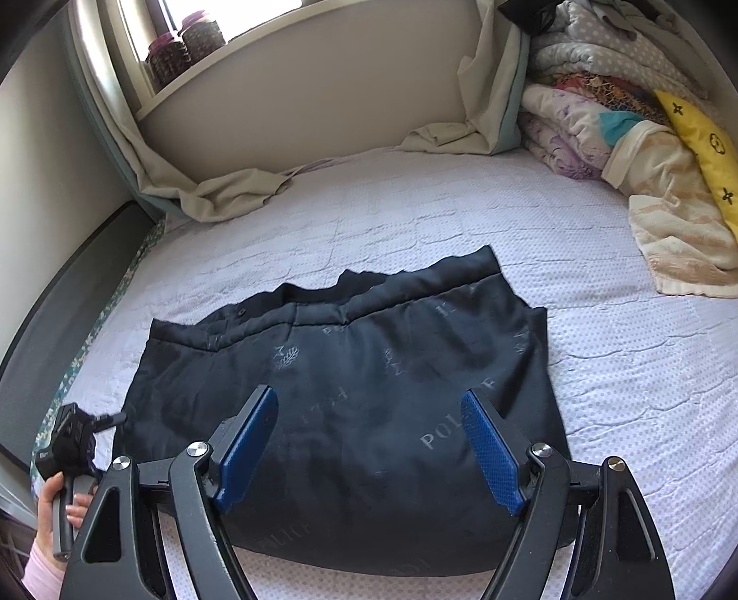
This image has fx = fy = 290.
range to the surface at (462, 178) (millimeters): 558
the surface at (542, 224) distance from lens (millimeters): 383
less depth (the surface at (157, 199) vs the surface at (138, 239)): surface at (157, 199)
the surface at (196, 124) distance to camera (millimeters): 745
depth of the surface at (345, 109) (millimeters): 754
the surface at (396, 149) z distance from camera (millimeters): 799
